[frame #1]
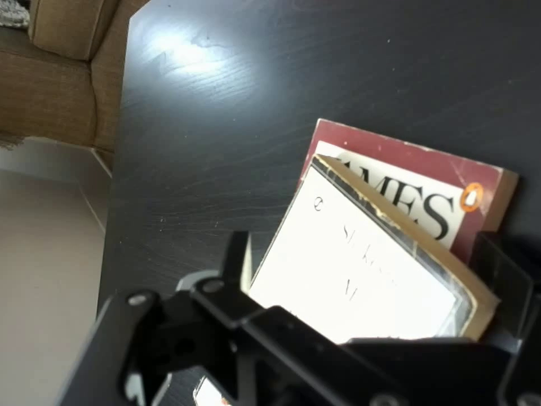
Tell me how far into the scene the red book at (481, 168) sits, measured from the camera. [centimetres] 15.6
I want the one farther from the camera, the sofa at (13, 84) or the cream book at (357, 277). sofa
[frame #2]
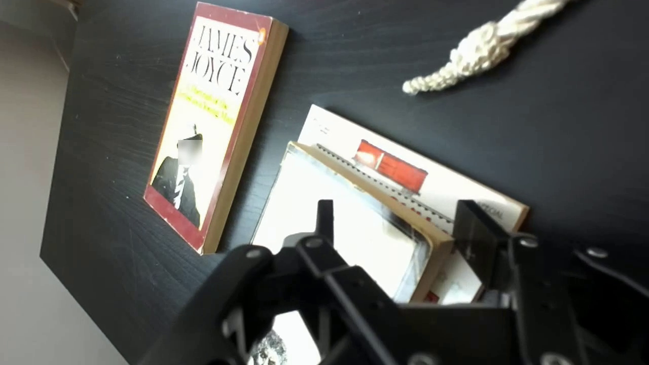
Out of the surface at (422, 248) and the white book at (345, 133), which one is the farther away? white book at (345, 133)
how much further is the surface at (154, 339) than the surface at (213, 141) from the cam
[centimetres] 6.0
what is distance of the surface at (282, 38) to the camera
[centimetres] 26.2
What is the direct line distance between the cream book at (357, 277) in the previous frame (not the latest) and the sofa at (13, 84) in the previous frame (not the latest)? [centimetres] 109.6
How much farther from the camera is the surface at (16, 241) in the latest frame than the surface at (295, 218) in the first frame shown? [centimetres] 46.7
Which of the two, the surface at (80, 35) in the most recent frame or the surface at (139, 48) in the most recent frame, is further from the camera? surface at (80, 35) in the most recent frame
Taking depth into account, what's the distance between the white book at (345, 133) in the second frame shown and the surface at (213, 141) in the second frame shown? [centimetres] 11.7
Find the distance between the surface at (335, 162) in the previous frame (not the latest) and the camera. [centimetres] 20.8
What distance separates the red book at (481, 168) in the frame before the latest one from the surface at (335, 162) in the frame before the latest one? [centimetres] 7.1
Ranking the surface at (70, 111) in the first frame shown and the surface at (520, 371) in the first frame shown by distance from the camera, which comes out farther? surface at (70, 111) in the first frame shown
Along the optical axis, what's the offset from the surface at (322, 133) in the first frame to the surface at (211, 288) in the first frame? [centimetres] -11.3
